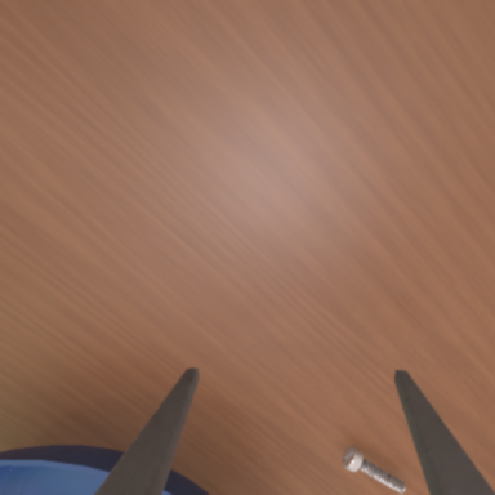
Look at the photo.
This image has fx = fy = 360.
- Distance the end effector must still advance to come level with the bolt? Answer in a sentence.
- Along the gripper's pointing direction, the bolt lies ahead of the fingertips by 0.5 cm.
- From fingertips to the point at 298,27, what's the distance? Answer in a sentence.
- The point at 298,27 lies roughly 11.3 cm from the fingertips.
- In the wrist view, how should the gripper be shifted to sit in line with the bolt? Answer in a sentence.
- Depth aside, aligning with the bolt needs a move of 2.7 cm right and 5.4 cm down.
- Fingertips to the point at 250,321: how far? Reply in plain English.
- Straight-line range from the fingertips to the point at 250,321: 2.7 cm.
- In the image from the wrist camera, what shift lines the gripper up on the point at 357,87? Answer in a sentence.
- To center the point at 357,87 on the tool axis, the gripper moves 1.8 cm right and 9.6 cm up.
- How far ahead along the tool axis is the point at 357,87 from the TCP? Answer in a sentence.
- Looking down the gripper's axis, the fingertips are behind the point at 357,87 by 1.5 cm.
